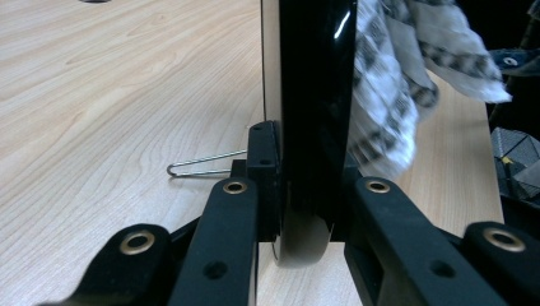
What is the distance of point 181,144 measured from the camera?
224mm

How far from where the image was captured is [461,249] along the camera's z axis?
6.1 cm

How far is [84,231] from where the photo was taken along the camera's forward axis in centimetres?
16.8

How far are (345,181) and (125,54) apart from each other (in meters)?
0.289

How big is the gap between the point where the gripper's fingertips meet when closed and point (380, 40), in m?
0.070

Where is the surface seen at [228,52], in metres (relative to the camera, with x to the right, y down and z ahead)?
(-0.048, -0.118, 0.324)

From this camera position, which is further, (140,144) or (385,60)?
(140,144)

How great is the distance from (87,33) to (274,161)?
322 mm

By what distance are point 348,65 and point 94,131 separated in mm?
221

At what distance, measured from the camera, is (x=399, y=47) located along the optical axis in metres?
0.149

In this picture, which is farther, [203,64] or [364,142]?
[203,64]

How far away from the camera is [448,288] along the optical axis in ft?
0.153

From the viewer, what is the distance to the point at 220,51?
1.061 feet

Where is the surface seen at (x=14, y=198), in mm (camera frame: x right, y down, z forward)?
(-161, 28, 173)

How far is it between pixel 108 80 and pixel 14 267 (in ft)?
0.554

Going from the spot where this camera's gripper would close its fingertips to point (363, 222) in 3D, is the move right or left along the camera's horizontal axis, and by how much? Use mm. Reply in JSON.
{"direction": "right", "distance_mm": 19}

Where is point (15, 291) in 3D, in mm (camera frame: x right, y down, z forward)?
(-132, 72, 144)

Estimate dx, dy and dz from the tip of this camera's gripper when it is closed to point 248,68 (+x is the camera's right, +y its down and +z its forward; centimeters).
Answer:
(-2.8, -9.1, 20.3)

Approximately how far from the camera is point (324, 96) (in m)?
0.063

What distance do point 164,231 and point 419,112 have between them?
157 mm

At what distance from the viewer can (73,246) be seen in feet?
0.530

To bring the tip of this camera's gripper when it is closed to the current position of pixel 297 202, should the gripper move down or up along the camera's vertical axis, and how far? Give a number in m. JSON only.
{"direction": "down", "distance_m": 0.018}

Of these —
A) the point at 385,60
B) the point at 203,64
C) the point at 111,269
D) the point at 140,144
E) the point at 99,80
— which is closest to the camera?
the point at 111,269

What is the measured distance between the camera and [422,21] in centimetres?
14.1

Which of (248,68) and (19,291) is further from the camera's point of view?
(248,68)

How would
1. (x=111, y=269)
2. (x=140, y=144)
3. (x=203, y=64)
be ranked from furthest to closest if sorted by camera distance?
(x=203, y=64), (x=140, y=144), (x=111, y=269)

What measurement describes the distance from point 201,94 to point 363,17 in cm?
18.1
